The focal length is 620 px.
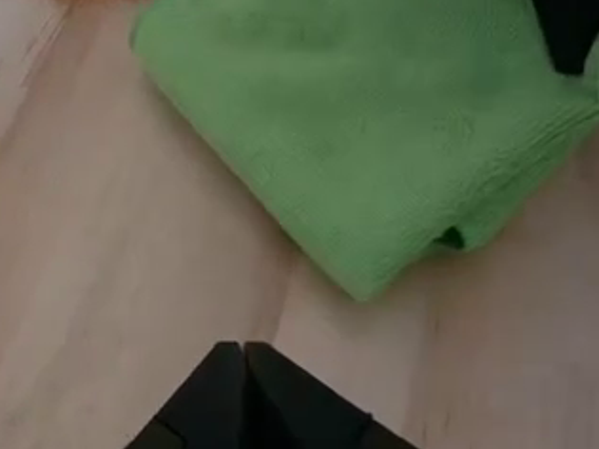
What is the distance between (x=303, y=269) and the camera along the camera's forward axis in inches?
9.30

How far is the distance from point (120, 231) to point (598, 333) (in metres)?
0.177

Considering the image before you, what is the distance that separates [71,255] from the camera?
0.770 feet

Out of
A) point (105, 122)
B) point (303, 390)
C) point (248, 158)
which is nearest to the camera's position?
point (303, 390)

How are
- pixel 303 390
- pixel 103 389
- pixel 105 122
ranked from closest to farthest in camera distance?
pixel 303 390 < pixel 103 389 < pixel 105 122

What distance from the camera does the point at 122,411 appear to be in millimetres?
204

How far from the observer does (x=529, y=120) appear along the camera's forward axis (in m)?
0.225

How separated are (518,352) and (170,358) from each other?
12.1 centimetres

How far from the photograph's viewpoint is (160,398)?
0.207 m

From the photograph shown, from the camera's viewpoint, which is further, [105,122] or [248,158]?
[105,122]

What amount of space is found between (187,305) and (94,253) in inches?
1.76

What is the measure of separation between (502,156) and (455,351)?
0.068 m

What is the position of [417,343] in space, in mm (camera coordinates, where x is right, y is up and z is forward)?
(40, -42, 224)

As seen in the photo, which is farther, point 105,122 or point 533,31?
point 105,122

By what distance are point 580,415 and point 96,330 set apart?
0.550 ft

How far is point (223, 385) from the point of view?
0.082 metres

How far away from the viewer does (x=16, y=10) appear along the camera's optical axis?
1.005ft

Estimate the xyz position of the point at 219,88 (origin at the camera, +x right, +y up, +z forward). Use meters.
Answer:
(-0.033, 0.055, 0.251)

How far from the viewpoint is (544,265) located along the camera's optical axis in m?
0.242

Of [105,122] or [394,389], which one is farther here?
[105,122]

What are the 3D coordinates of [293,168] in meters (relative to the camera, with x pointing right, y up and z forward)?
(-0.003, 0.021, 0.234)

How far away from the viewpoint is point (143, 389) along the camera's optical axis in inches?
8.22

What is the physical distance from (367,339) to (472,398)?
1.52 inches
